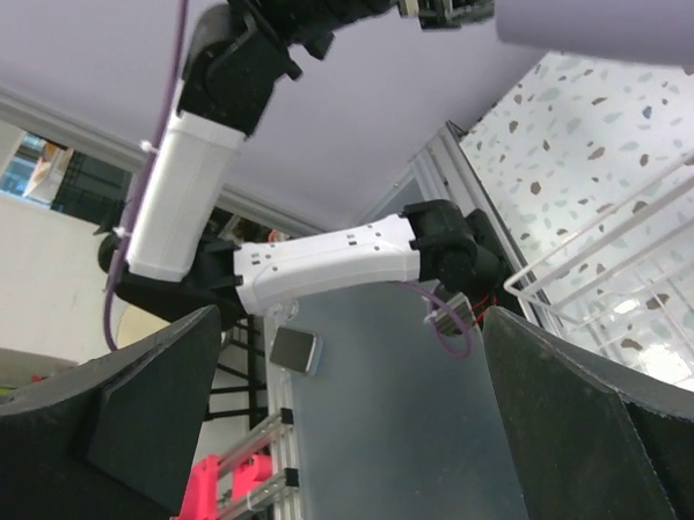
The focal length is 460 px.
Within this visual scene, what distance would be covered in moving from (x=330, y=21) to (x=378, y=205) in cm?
54.7

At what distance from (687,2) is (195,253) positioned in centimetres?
43.2

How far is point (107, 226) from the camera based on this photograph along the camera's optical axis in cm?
261.3

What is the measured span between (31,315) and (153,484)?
2512mm

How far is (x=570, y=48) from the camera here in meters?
0.18

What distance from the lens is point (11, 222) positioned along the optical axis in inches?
91.98

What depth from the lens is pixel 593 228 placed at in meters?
0.49

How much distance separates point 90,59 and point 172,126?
34.9 centimetres

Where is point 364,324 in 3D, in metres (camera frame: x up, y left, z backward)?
(-0.108, -0.029, -0.759)

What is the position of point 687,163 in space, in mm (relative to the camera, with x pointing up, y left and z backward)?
(95, -335, -437)

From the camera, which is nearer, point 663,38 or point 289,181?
point 663,38

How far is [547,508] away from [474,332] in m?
0.49

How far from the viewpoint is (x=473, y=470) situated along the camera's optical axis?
51.3cm

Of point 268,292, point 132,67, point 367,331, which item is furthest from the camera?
point 367,331

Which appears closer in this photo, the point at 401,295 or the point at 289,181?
the point at 401,295

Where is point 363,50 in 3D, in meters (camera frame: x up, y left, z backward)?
(0.294, -0.023, -0.637)

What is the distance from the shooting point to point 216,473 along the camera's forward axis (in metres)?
0.95

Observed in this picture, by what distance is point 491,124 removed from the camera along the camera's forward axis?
67.4 centimetres

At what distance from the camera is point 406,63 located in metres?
0.66

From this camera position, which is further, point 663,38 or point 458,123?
point 458,123

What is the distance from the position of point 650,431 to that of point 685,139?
1.659 ft

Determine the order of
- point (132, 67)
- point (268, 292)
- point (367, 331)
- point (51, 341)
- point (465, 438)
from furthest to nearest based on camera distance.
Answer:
point (51, 341) → point (367, 331) → point (132, 67) → point (465, 438) → point (268, 292)

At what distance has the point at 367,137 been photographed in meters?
0.75
